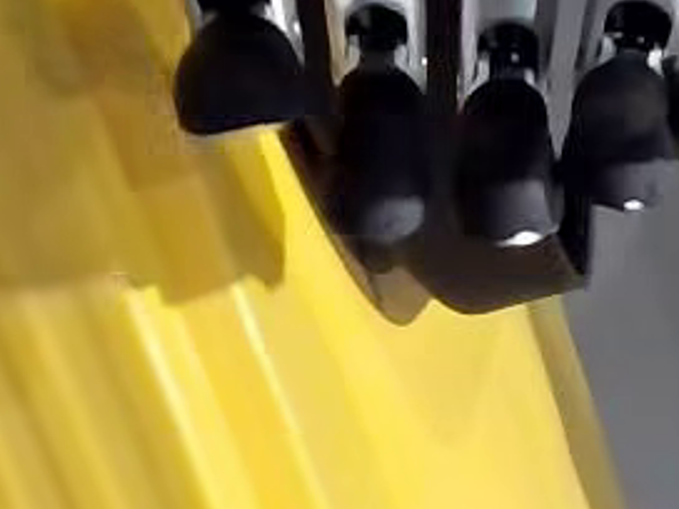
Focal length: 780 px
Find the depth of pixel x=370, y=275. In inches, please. Around 6.1 in.
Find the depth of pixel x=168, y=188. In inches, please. Around 4.2 in.
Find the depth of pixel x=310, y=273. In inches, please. Around 5.2 in.
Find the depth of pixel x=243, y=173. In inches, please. Around 4.7 in.
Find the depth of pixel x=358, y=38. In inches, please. Around 4.1 in.
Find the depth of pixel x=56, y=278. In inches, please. Around 4.0 in.
